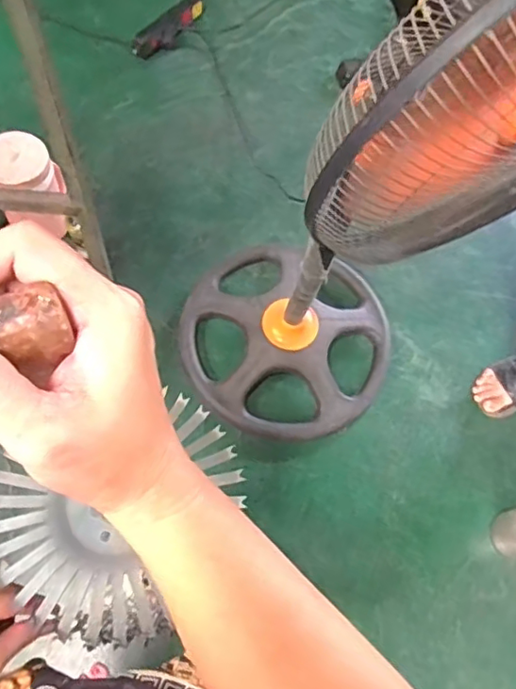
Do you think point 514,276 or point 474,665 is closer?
point 474,665

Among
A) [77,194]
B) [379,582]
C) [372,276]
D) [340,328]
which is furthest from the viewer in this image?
[372,276]

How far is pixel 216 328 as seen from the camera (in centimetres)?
137.6

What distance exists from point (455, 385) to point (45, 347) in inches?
52.27

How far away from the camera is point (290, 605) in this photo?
23.6 cm

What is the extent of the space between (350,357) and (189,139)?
0.735 meters

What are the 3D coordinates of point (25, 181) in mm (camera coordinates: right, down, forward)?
(-491, -345, 1223)

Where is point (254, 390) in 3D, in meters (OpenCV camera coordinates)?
(-0.009, 0.105, 1.321)

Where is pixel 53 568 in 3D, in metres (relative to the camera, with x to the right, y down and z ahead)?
(-0.163, 0.179, 0.460)

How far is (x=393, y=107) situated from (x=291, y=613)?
0.326 m

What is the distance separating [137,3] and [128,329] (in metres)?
1.996

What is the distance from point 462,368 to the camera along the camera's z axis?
142.3cm

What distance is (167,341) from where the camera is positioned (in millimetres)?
1433

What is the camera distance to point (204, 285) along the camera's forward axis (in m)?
1.401

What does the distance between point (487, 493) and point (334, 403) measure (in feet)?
1.287

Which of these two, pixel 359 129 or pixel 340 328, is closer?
pixel 359 129

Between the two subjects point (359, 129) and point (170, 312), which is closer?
point (359, 129)

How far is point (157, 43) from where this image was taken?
1696mm

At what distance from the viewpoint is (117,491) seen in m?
0.210

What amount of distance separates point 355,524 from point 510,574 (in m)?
0.337

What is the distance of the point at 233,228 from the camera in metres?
1.504

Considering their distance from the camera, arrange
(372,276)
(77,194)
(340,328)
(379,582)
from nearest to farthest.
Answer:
(77,194) < (379,582) < (340,328) < (372,276)

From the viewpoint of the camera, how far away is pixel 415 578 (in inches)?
48.16
